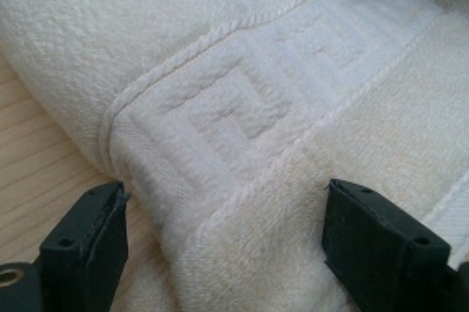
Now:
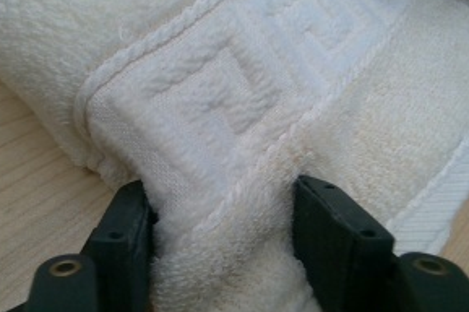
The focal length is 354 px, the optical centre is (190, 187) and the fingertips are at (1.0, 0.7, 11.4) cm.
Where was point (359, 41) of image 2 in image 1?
[372, 59]
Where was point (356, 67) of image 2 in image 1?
[368, 82]
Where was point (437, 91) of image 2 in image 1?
[456, 102]
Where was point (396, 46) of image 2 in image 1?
[412, 62]
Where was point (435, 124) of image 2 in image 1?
[455, 132]
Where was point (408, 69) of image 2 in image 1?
[426, 81]
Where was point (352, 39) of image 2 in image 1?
[366, 58]
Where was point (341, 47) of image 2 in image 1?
[354, 65]
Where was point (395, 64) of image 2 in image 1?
[412, 77]
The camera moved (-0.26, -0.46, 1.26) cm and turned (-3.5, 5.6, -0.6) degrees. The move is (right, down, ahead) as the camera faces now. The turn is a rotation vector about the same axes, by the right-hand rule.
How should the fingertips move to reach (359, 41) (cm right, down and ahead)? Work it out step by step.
Same point in image 1: (372, 59)
Lens distortion: small
Corrected for the turn = (372, 59) rotated by (3.5, -5.6, 0.6) degrees = (335, 42)
Disparity in x = 335 - 359 = -24 px
Pixels from centre = 335 - 190 = 145 px
Depth = (focal length × move right - pixels from centre × move ahead) / disparity = (354 × (-0.26) - 145 × 1.26) / (-24) = (-92.04 - 182.7) / (-24) = -274.74 / (-24) = 11.4 cm
Right of the camera = (x - centre x) × depth / focal length = (359 - 190) × 11.4 / 354 = 5.4 cm
Down from the camera = (y - centre y) × depth / focal length = (41 - 187) × 11.4 / 354 = -4.7 cm
From the fingertips = (right, down, depth) - fingertips = (5.4, -4.7, 11.4) - (1.0, 0.7, 11.4) = (4.4, -5.4, 0.0) cm
Would the fingertips close on that exact spot? no
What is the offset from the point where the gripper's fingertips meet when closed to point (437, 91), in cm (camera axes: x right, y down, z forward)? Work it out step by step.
Same point in image 1: (456, 102)
Lens distortion: small
Corrected for the turn = (456, 102) rotated by (3.5, -5.6, 0.6) degrees = (410, 88)
Disparity in x = 410 - 437 = -27 px
Pixels from centre = 410 - 190 = 220 px
Depth = (focal length × move right - pixels from centre × move ahead) / disparity = (354 × (-0.26) - 220 × 1.26) / (-27) = (-92.04 - 277.2) / (-27) = -369.24 / (-27) = 13.7 cm
Right of the camera = (x - centre x) × depth / focal length = (437 - 190) × 13.7 / 354 = 9.6 cm
Down from the camera = (y - centre y) × depth / focal length = (91 - 187) × 13.7 / 354 = -3.7 cm
From the fingertips = (right, down, depth) - fingertips = (9.6, -3.7, 13.7) - (1.0, 0.7, 11.4) = (8.6, -4.4, 2.3) cm
Would the fingertips close on that exact spot? no
